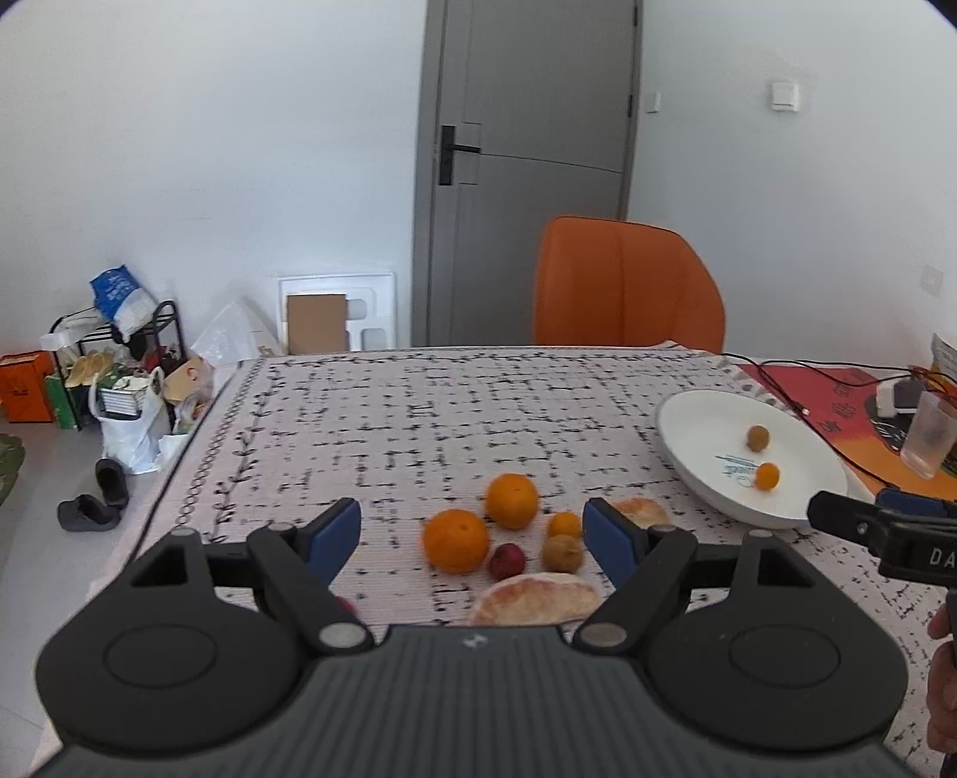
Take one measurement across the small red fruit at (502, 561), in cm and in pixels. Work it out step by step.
Physical size ≈ 2.4 cm
Endpoints: (487, 567), (524, 554)
Apparent size = sqrt((524 - 487)^2 + (567 - 554)^2) = 39 px
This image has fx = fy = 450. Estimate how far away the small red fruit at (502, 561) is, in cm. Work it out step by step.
Distance from the camera = focal length * physical size / apparent size = 450 * 2.4 / 39 = 27.7 cm
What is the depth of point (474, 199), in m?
1.588
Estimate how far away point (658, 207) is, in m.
1.483
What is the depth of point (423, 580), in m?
0.262
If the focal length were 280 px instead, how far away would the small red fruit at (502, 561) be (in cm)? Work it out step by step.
Distance from the camera = focal length * physical size / apparent size = 280 * 2.4 / 39 = 17.2 cm
